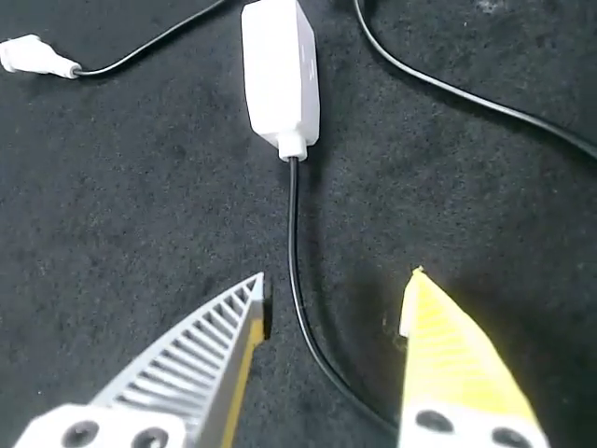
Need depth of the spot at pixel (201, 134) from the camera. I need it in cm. 18.4 cm.
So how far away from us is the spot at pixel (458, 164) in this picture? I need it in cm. 14.7 cm.
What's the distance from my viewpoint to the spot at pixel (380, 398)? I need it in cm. 13.7 cm.
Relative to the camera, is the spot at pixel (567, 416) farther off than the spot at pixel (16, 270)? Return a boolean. False
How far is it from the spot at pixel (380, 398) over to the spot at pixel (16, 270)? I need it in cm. 17.4 cm.
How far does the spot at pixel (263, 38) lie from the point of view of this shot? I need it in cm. 14.7 cm.
